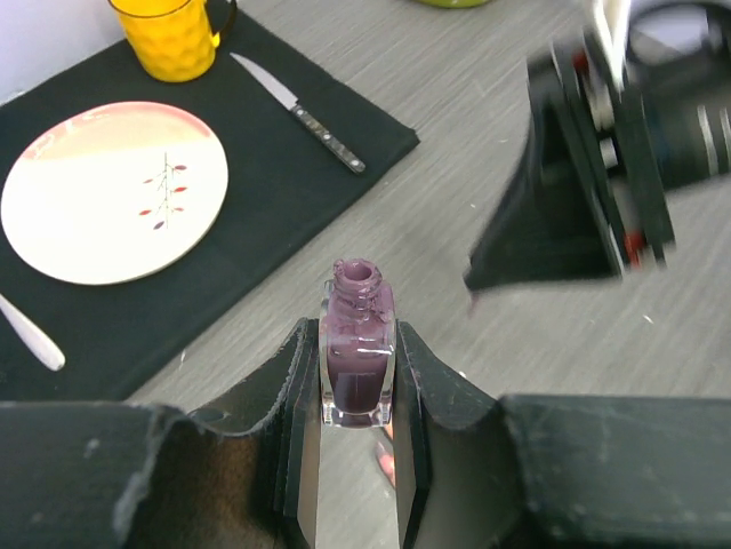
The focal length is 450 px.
Let me know whether the spot at (380, 520) is farther from the camera than 80 centimetres. Yes or no? no
Which is more close to camera, the spot at (332, 113) or the spot at (667, 92)? spot at (667, 92)
What's the distance from my viewpoint to the spot at (634, 134)? Measure in centimetres. 16.3
